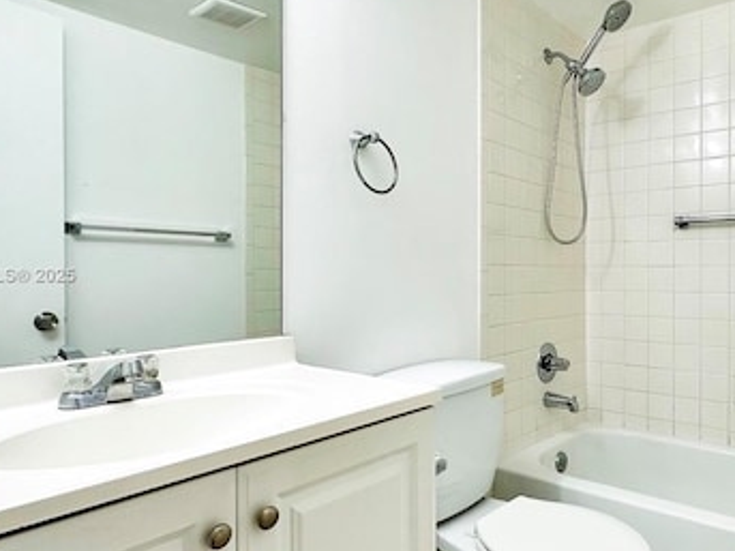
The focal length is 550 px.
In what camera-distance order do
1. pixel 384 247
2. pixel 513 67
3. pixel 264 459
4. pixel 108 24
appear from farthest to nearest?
pixel 513 67
pixel 384 247
pixel 108 24
pixel 264 459

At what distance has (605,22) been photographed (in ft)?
6.02

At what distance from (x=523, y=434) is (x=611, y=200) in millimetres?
1077

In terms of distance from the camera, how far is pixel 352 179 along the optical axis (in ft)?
4.90

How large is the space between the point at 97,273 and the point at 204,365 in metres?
0.27

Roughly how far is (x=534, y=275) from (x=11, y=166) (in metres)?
1.59

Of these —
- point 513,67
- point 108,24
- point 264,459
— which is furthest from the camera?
point 513,67

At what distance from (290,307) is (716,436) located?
1705 mm

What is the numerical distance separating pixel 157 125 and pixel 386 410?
0.77 m

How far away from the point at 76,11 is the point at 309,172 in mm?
521

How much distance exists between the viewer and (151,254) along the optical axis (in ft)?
4.03

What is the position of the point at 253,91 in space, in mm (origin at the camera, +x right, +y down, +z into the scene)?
(-235, -423, 1345)

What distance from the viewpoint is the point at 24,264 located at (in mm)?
1086

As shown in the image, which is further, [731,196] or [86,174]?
[731,196]

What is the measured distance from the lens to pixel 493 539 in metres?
1.25

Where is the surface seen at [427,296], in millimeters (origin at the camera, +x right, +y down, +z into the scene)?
(206, 67, 1684)

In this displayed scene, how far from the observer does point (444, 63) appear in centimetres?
173

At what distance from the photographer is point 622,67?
7.13 ft

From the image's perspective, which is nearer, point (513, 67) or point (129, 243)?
point (129, 243)

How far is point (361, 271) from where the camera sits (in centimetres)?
152

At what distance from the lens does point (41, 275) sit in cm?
110

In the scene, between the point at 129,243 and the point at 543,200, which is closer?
the point at 129,243

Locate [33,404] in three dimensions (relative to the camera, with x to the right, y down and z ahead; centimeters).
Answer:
(-54, 22, 107)
